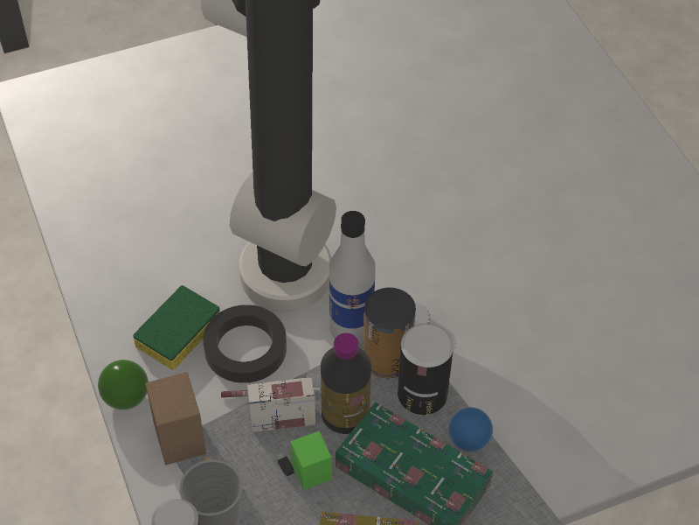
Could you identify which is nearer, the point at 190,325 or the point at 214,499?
the point at 214,499

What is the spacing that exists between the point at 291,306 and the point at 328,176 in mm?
261

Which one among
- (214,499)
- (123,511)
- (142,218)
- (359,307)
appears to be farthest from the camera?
(123,511)

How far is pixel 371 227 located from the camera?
1921mm

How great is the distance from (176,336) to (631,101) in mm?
833

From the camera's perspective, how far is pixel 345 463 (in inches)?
64.82

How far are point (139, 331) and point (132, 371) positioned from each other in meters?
0.093

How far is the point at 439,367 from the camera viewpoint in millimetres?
1633

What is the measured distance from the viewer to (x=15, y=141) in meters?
2.022

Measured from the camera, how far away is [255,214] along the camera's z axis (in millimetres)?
1722

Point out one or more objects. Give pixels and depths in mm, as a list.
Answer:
- block (311, 460): 1613 mm
- cup (213, 492): 1601 mm

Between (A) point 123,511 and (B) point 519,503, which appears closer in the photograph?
(B) point 519,503

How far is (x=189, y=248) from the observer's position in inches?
74.58

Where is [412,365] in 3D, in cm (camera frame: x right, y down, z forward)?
(7.9, 12.8, 163.4)

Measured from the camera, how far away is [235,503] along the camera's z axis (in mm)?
1523

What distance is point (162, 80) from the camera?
2.108m

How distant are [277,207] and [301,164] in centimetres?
7.7

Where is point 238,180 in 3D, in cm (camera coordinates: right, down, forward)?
(-16.8, -12.3, 197.5)
